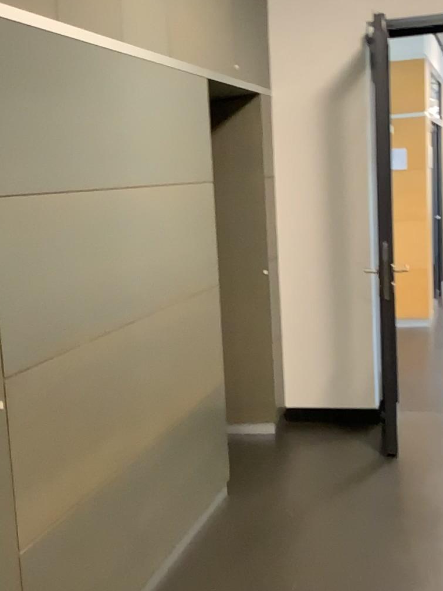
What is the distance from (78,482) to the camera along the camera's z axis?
306 cm

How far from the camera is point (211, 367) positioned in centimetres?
475

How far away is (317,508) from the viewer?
4.45 m

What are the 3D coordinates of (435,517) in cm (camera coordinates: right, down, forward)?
(97, 101, 426)

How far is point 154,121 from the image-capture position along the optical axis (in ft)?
12.7

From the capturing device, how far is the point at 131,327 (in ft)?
11.8

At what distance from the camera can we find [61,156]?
2998 millimetres

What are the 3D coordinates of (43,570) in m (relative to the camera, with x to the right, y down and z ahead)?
(-0.54, 0.83, 2.81)

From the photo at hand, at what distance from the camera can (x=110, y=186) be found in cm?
340

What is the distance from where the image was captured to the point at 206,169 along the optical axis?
4.63m

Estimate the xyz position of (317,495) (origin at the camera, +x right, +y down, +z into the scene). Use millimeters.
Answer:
(471, 987, 4626)

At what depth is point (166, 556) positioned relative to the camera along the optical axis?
154 inches
